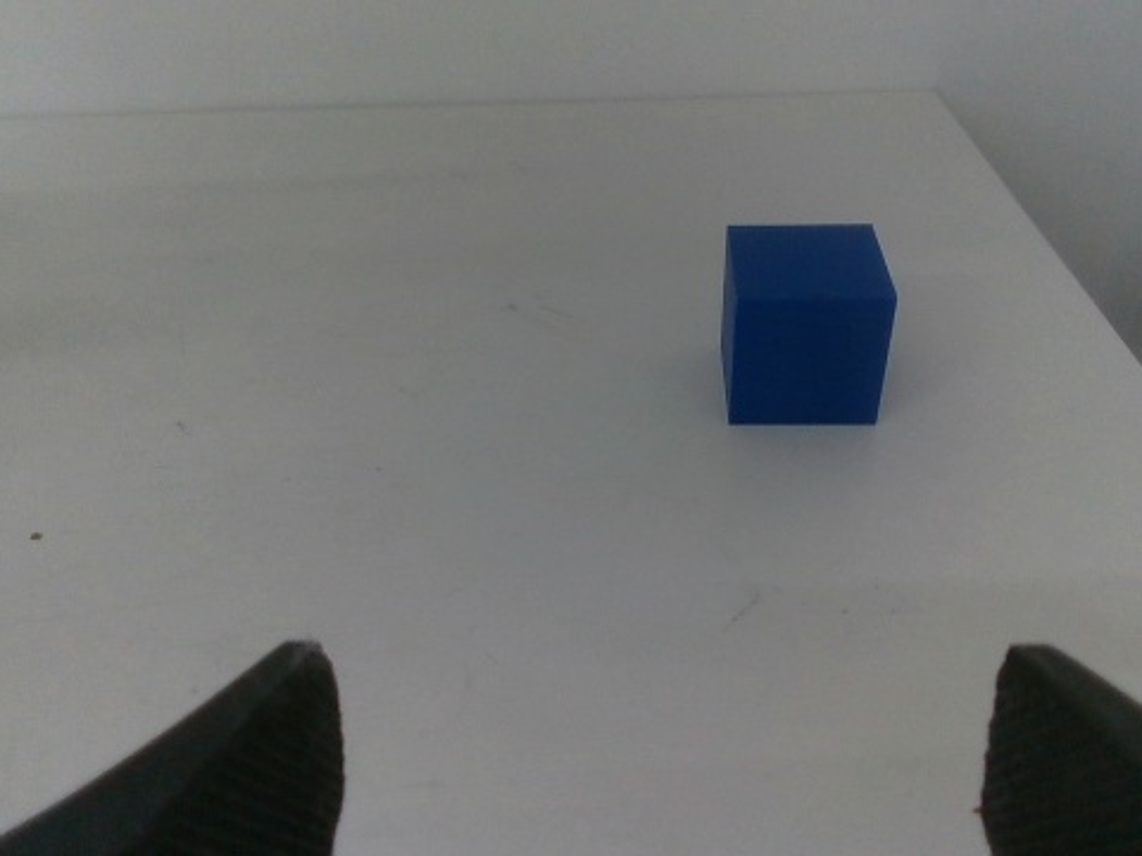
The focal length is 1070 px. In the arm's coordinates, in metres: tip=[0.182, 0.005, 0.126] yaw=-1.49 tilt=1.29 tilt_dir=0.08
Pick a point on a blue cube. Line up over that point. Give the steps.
Blue cube: pixel (810, 296)
Spot straight below the gripper: below the picture
Error right in the picture: about 0.055 m
Error up in the picture: about 0.224 m
Picture right, in the arm's axes = (cos(yaw), sin(yaw)) = (cos(-1.49), sin(-1.49)) = (0.081, -0.997)
Picture up, in the arm's axes = (-sin(yaw), cos(yaw)) = (0.997, 0.081)
Move = error right * picture right + error up * picture up = 0.055 * (0.081, -0.997) + 0.224 * (0.997, 0.081) = (0.228, -0.037) m
Target = tip + move = (0.182, 0.005) + (0.228, -0.037) = (0.410, -0.032) m
Distance to move = sqrt(0.228^2 + (-0.037)^2) = 0.231 m
Lined up before the move (within 0.02 m)? 0.231 >= 0.02, so no
